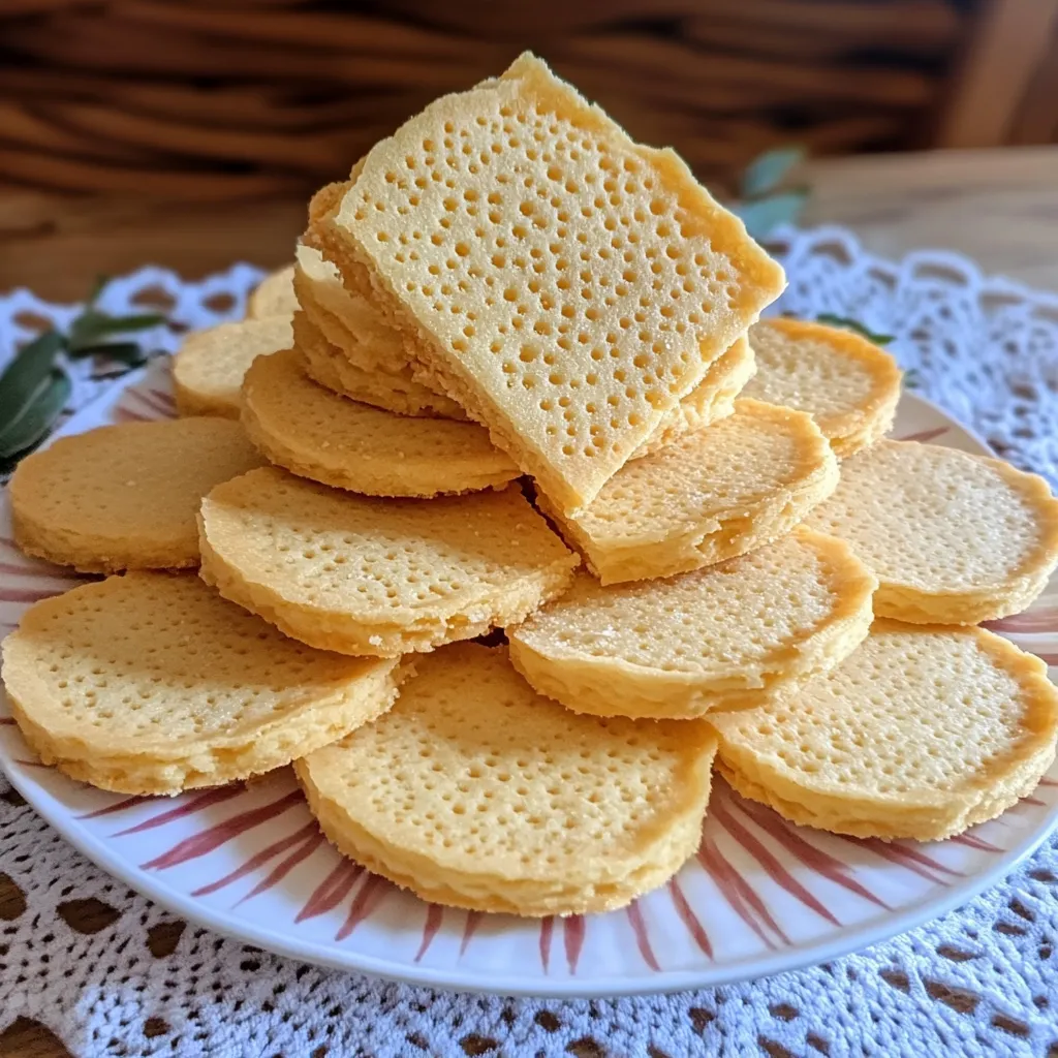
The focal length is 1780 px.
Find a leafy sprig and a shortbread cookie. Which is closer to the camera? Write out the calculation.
Leafy sprig: at (768, 191), depth: about 50.1 cm
Shortbread cookie: at (549, 271), depth: about 31.2 cm
Compare the depths: 31.2 < 50.1
Answer: shortbread cookie
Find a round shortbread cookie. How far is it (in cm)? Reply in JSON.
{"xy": [511, 792], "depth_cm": 28.4}
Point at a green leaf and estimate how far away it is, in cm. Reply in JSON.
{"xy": [105, 327], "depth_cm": 41.5}
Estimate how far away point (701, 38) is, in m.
0.54
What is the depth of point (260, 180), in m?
0.55
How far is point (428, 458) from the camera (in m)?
0.31
